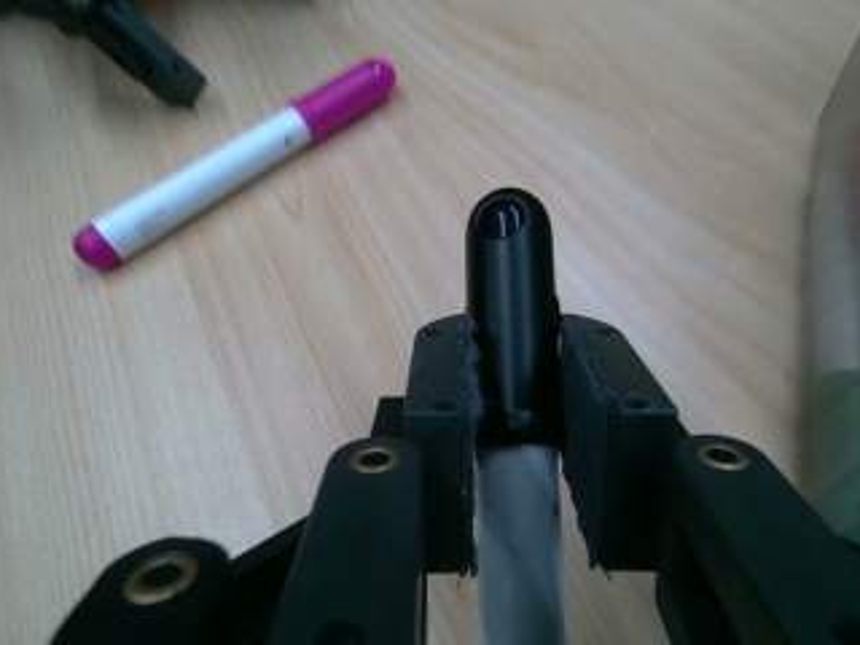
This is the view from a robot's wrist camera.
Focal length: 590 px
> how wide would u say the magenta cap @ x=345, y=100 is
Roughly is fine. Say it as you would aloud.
Seventeen millimetres
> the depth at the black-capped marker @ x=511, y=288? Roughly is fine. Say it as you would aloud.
One hundred seven millimetres
